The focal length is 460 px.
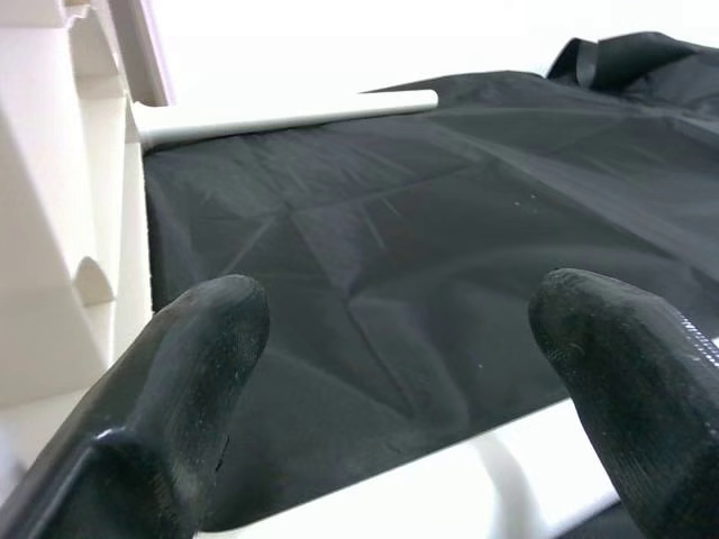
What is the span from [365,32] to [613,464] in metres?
0.653

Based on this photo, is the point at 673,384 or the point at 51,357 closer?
the point at 673,384

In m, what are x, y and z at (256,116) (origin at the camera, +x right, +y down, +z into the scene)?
(-0.116, -0.161, 0.487)

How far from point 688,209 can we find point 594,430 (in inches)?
12.67

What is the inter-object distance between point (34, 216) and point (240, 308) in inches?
1.65

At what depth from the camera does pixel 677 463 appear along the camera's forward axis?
0.199 feet

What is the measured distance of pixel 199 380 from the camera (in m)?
0.067

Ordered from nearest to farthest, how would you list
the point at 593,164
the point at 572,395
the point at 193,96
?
the point at 572,395
the point at 593,164
the point at 193,96

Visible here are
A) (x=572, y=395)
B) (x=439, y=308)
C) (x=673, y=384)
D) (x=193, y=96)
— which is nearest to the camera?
(x=673, y=384)

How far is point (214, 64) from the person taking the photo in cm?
55.9

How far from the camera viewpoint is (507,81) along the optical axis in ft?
2.133

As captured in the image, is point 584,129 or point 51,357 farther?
point 584,129

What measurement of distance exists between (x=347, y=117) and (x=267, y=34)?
0.160 m

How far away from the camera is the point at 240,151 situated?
448 mm

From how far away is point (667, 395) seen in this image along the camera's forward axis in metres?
0.062

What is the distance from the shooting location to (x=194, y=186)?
1.224 feet

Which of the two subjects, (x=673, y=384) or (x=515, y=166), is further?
(x=515, y=166)

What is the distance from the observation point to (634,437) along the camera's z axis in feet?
0.225

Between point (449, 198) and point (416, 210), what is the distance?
0.110 feet

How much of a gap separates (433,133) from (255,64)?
0.854ft

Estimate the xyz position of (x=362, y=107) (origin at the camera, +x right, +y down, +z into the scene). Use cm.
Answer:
(-0.3, -18.7, 53.5)

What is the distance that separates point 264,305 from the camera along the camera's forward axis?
0.097 meters

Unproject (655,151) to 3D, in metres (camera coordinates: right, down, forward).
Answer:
(0.265, -0.106, 0.415)
